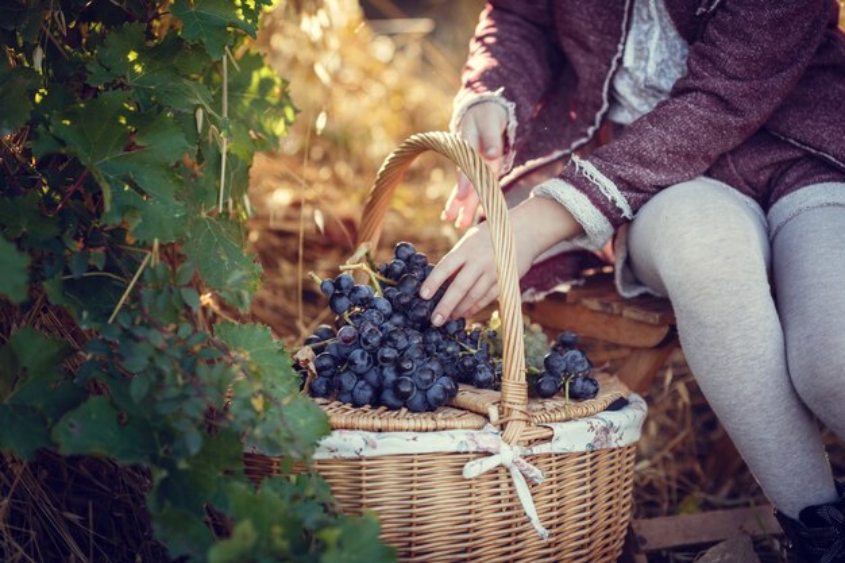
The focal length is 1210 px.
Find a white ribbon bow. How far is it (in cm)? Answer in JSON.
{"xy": [514, 469], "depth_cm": 113.0}
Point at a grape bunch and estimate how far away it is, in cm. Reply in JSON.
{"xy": [416, 347], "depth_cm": 119.5}
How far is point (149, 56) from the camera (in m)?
1.184
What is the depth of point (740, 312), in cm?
118.1
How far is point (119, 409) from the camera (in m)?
1.039
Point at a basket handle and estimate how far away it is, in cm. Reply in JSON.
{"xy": [498, 249], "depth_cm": 113.7}
